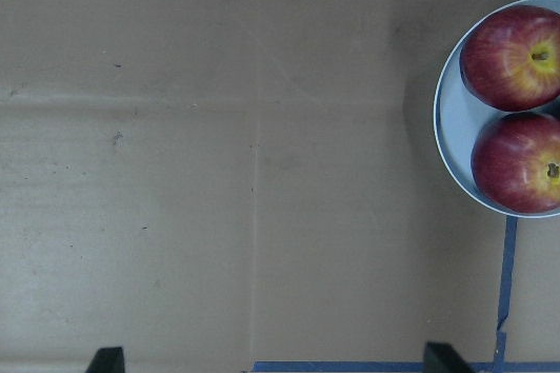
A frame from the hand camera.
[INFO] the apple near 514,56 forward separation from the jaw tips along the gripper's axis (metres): 0.207
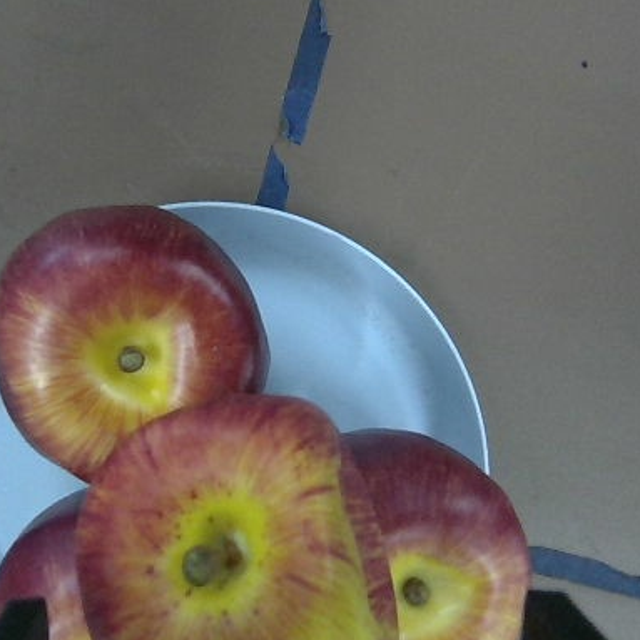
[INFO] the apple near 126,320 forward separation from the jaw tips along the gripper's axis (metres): 0.037
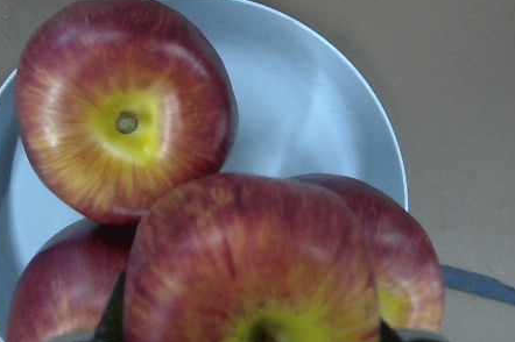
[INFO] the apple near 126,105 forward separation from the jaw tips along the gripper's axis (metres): 0.011
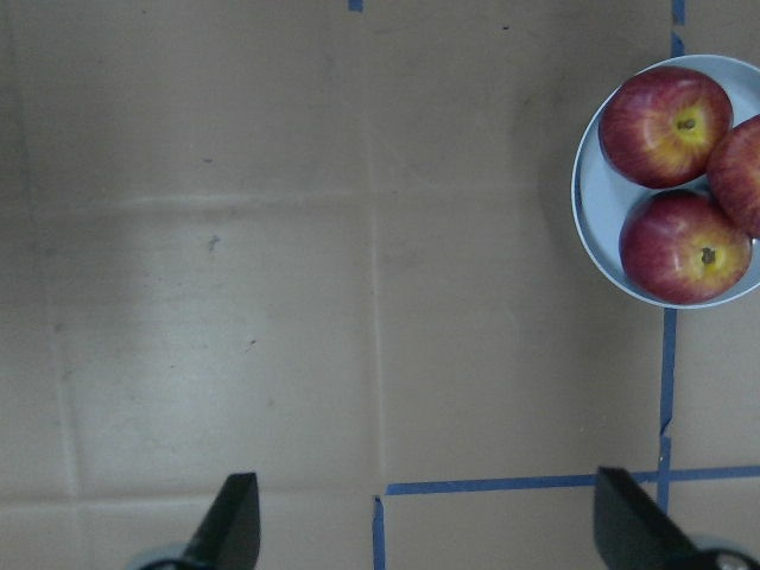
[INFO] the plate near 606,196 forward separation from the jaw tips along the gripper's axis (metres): 0.263
